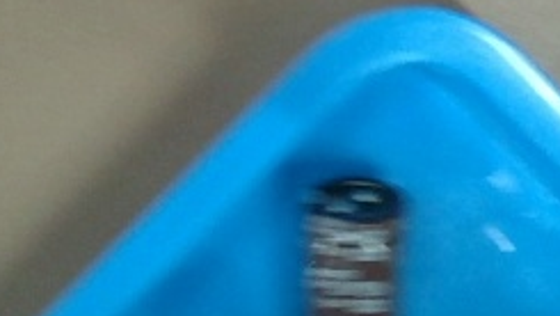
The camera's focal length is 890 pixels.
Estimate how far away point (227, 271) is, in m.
0.27
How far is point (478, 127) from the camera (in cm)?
25.7
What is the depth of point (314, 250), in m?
0.24
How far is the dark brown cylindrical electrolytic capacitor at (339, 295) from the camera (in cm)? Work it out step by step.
Physical size: about 2.4 cm
Opposite edges: (307, 295), (394, 295)
Apparent size = 394 - 307 = 87 px
Depth = focal length * physical size / apparent size = 890 * 2.4 / 87 = 24.6 cm
